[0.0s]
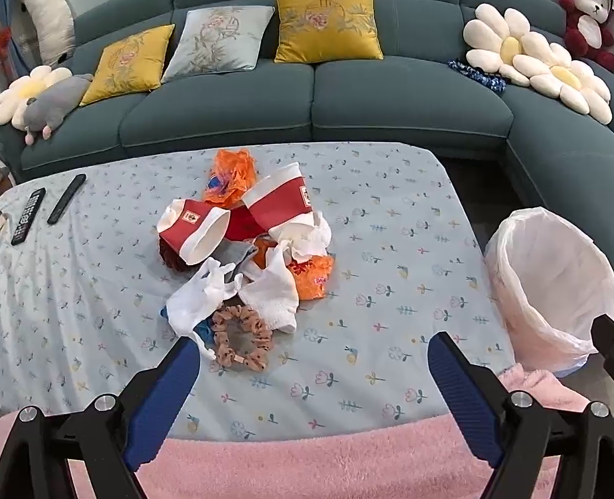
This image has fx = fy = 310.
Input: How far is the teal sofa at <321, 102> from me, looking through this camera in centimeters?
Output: 87.7 cm
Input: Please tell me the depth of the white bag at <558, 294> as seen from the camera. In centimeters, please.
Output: 43.5 cm
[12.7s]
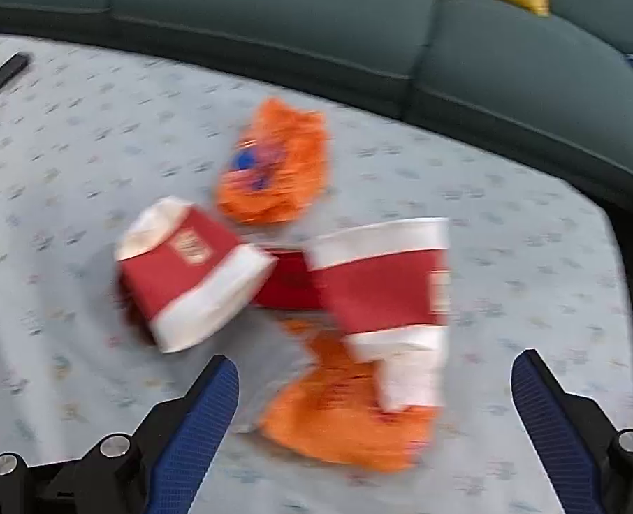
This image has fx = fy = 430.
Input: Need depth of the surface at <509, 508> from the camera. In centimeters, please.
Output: 24.9 cm
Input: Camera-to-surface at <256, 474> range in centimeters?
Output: 25.0 cm
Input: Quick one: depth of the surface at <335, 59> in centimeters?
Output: 74.6 cm
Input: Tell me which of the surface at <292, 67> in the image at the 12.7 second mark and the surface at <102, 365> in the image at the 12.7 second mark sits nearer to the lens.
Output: The surface at <102, 365> in the image at the 12.7 second mark
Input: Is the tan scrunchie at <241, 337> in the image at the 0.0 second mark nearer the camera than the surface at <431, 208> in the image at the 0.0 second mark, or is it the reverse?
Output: The tan scrunchie at <241, 337> in the image at the 0.0 second mark
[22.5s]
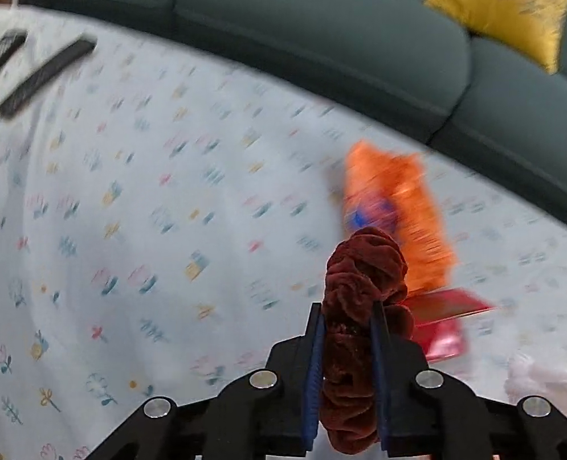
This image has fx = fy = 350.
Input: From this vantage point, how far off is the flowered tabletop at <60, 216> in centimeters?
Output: 24.4 cm
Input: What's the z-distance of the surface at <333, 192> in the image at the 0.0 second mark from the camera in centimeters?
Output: 49.1 cm
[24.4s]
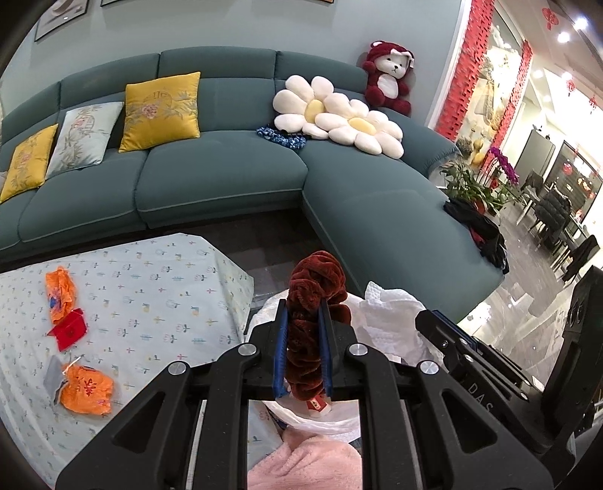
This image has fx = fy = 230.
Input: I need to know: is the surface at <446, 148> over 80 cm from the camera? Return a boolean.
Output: True
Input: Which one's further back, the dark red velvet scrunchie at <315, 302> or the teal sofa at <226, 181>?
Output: The teal sofa
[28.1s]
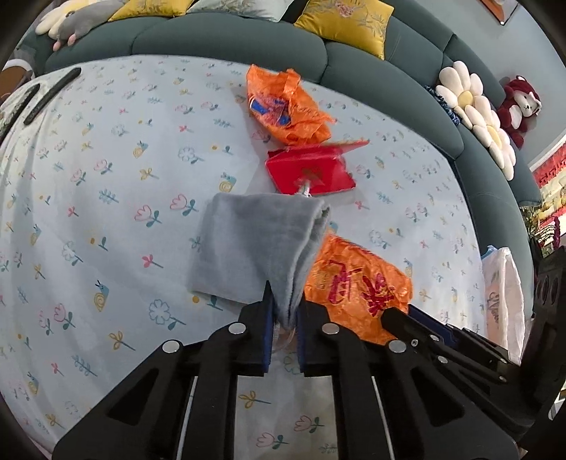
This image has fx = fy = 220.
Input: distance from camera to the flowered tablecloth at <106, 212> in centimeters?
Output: 13.0 cm
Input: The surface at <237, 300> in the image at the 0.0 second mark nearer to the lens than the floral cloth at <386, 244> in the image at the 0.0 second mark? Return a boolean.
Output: True
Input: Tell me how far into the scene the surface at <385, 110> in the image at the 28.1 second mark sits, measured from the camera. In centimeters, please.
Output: 60.2 cm
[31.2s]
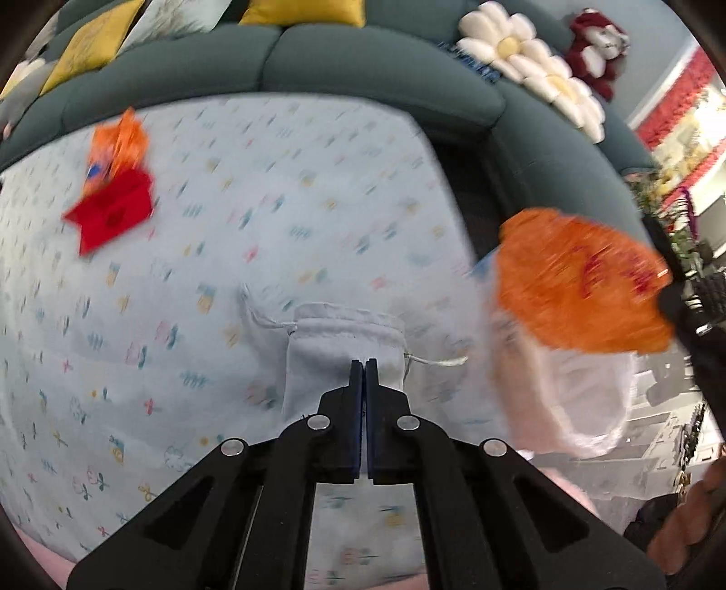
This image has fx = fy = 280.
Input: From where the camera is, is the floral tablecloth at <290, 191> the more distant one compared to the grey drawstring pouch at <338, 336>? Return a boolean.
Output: True
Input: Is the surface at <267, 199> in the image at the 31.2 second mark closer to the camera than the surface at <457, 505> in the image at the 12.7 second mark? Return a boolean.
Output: True
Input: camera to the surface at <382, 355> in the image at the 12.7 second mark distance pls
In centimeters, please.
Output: 25.4 cm
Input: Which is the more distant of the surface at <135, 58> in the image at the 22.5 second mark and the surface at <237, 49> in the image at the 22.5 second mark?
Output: The surface at <237, 49> in the image at the 22.5 second mark
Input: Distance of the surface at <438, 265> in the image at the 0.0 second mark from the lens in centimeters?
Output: 38.9 cm
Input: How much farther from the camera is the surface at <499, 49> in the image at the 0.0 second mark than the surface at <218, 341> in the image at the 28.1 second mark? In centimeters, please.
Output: 93.4 cm
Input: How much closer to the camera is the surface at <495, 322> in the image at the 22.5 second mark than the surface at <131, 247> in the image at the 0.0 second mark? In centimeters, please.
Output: 17.8 cm
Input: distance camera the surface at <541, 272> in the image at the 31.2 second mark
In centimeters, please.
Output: 13.8 cm
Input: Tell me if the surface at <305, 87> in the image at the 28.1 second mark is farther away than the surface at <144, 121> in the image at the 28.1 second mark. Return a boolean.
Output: True
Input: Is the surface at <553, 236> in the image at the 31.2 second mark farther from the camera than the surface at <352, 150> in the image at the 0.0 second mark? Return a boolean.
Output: False
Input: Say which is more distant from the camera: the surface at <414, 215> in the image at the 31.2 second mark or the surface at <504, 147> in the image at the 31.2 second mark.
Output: The surface at <504, 147> in the image at the 31.2 second mark
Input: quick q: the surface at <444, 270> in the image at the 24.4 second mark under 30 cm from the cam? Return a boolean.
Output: False
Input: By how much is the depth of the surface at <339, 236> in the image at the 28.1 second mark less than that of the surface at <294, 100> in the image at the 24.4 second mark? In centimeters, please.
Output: 94.1 cm
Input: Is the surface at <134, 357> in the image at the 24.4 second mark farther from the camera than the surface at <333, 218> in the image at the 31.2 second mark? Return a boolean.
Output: True
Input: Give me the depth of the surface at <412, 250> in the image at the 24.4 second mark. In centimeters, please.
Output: 61.9 cm
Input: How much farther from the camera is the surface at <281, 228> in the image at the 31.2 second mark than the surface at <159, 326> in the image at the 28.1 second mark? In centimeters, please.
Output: 9.3 cm
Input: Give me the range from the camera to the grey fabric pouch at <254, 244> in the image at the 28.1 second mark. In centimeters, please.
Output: 13.4 cm
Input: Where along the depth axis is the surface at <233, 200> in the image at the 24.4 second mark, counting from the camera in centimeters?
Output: 83.7 cm
